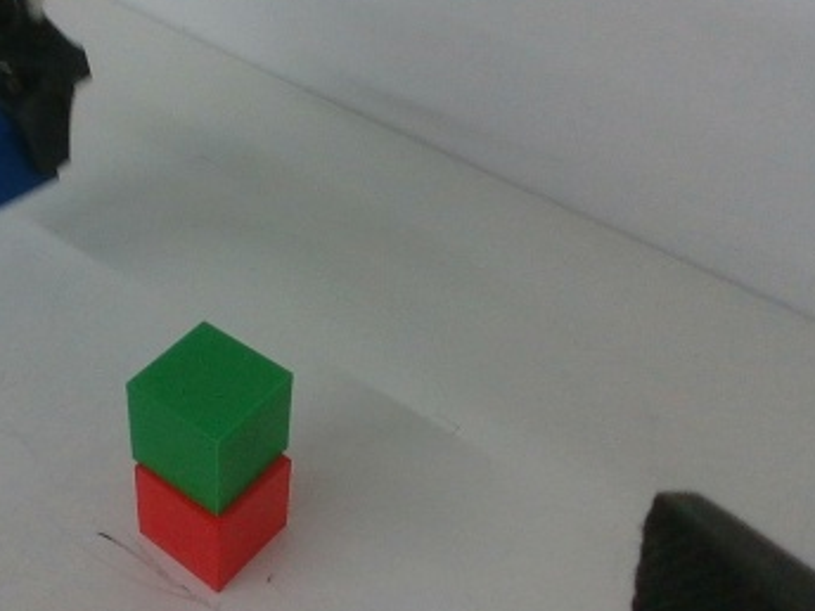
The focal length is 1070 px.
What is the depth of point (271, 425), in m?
0.456
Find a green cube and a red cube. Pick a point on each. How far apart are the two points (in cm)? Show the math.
Green cube: at (209, 396), depth: about 44.0 cm
Red cube: at (204, 538), depth: about 47.6 cm
Offset in the image plane: about 6.7 cm
Depth offset = 47.6 - 44.0 = 3.6 cm
Straight-line distance = sqrt(offset in the image plane^2 + depth offset^2) = sqrt(6.7^2 + 3.6^2) = 7.6 cm
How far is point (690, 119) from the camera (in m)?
0.616
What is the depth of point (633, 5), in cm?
60.2
